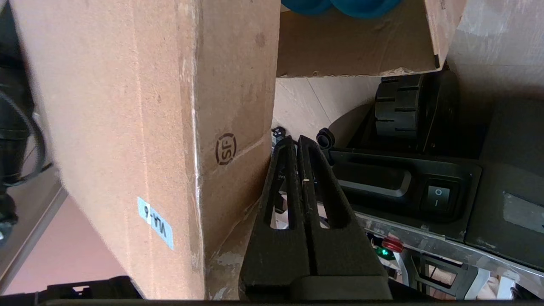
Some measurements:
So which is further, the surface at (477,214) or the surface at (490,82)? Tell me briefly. The surface at (490,82) is the more distant one.
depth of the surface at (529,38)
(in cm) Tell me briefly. I'd say 30.6 cm.
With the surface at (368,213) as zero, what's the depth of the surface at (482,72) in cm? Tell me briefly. 6.2 cm.
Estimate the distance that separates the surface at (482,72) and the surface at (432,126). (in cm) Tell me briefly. Around 11.5 cm, point to point.
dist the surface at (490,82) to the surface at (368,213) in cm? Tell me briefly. 25.7 cm or so.
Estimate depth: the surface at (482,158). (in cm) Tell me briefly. It's about 30.3 cm away.
